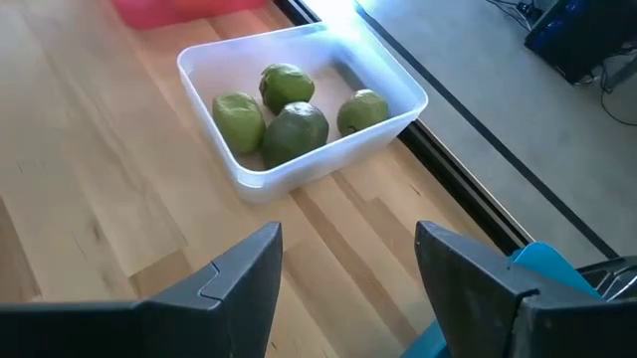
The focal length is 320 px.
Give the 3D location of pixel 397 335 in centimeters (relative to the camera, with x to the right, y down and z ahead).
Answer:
(5.6, 11.9, 24.6)

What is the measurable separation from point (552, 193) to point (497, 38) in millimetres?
1249

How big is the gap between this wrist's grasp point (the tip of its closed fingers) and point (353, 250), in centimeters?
16.9

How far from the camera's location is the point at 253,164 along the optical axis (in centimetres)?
28.0

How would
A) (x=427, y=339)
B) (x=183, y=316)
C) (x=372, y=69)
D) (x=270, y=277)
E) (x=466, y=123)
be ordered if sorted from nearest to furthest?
(x=183, y=316) → (x=270, y=277) → (x=427, y=339) → (x=372, y=69) → (x=466, y=123)

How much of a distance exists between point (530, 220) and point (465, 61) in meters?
1.071

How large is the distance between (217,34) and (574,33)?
8.611ft

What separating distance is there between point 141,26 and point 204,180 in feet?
0.631

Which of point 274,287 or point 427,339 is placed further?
point 427,339

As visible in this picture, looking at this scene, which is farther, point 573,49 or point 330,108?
point 573,49

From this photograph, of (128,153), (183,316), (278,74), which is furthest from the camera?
(278,74)

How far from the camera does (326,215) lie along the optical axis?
28.3cm

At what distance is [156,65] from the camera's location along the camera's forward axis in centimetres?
31.8

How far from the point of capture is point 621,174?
73.22 inches

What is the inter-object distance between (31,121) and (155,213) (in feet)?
0.424

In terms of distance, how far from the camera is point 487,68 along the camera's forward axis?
2.048 m

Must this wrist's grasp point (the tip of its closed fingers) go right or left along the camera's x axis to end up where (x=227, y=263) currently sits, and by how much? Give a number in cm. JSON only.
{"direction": "left", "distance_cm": 3.2}

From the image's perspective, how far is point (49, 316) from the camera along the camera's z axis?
0.111ft

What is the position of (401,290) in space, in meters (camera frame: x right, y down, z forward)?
(0.063, 0.091, 0.265)

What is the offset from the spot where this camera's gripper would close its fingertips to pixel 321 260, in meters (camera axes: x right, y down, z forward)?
(-0.012, 0.046, 0.152)

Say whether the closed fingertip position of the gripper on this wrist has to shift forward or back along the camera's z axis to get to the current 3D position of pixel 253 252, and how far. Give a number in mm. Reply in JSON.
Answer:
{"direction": "back", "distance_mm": 30}

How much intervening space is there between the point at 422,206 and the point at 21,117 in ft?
1.151

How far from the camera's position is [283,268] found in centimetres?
25.0

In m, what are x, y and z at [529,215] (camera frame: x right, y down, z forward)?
(0.967, 0.168, 1.519)

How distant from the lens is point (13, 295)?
20.0cm

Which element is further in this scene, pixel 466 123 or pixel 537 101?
pixel 537 101

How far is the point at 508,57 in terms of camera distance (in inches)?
85.78
